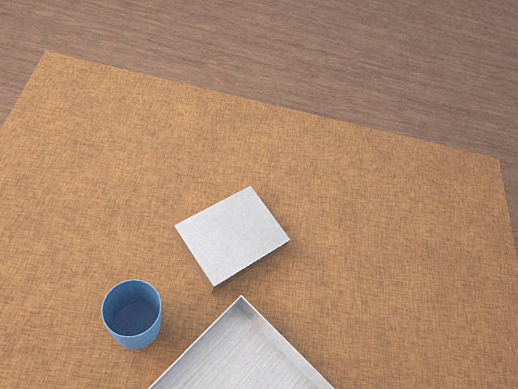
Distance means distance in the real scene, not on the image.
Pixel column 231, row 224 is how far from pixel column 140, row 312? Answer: About 18.3 centimetres.
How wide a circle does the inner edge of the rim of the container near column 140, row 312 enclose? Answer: About 6.7 centimetres.
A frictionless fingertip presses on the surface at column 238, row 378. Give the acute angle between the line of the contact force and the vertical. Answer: About 0°.
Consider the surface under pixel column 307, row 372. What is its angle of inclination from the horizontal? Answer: About 89°.
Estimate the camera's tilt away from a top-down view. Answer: About 31°.
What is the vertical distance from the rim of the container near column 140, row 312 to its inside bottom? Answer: About 9.8 centimetres.
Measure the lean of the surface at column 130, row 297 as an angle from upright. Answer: About 2°.
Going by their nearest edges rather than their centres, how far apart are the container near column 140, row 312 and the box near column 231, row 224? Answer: About 7.8 centimetres.
